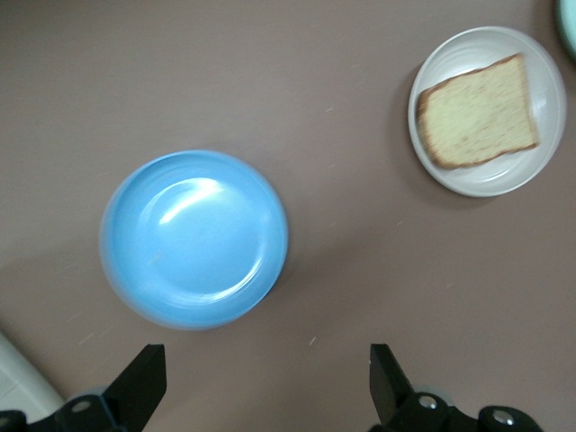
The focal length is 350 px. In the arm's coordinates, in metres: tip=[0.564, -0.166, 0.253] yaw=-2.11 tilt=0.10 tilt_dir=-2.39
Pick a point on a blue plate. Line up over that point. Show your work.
Blue plate: pixel (193, 238)
Where the gripper would land: (262, 248)
Offset right in the image ≈ -0.080 m
Offset up in the image ≈ 0.014 m
Image right, in the arm's axes = (cos(yaw), sin(yaw)) = (cos(-2.11), sin(-2.11)) = (-0.513, -0.858)
Image up, in the arm's axes = (-sin(yaw), cos(yaw)) = (0.858, -0.513)
Move = offset right × image right + offset up × image up = -0.080 × (-0.513, -0.858) + 0.014 × (0.858, -0.513) = (0.053, 0.061) m
Target = tip + move = (0.564, -0.166) + (0.053, 0.061) = (0.617, -0.105) m
Distance to move = √(0.053² + 0.061²) = 0.081 m
Lined up before moving (within 0.02 m)? 0.081 ≥ 0.02, so no
